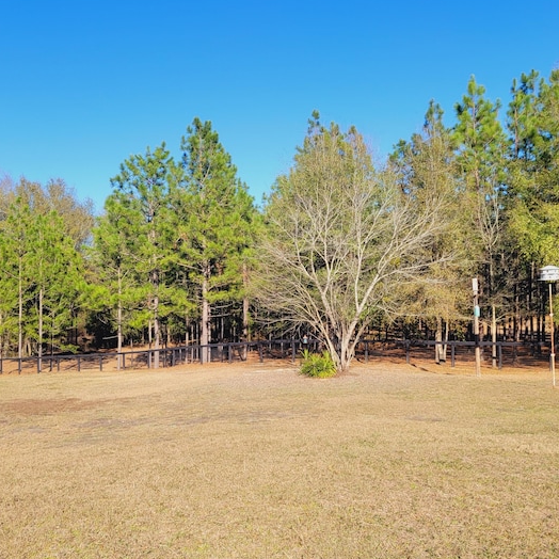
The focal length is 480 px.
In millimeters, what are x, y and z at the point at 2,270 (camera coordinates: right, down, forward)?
(-12361, -409, 21204)

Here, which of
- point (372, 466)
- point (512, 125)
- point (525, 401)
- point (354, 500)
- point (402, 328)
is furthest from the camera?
point (402, 328)

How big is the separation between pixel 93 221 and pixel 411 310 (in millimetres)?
27276

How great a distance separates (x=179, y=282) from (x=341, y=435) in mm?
16974

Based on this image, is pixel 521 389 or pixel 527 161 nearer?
pixel 521 389

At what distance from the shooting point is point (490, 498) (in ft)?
13.9

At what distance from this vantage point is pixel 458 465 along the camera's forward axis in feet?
17.0

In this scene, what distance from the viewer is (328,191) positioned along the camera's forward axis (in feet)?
56.8

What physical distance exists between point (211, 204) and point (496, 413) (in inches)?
583

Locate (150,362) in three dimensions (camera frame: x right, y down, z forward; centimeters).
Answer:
(-600, 385, 2235)

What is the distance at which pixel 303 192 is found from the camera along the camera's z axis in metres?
17.6

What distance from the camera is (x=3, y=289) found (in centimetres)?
2109

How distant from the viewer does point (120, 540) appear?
3548mm

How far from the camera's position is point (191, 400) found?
394 inches

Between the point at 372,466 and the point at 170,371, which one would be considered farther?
the point at 170,371

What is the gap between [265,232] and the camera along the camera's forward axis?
17506mm

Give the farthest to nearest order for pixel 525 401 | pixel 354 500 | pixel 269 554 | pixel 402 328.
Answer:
pixel 402 328 → pixel 525 401 → pixel 354 500 → pixel 269 554

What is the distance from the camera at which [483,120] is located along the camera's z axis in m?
20.4

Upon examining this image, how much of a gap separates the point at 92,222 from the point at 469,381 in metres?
31.5

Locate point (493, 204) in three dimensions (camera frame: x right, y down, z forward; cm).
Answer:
(893, -315, 2023)

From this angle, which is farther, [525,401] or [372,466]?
[525,401]

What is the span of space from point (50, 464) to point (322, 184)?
557 inches

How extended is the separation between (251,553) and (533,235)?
51.3 feet
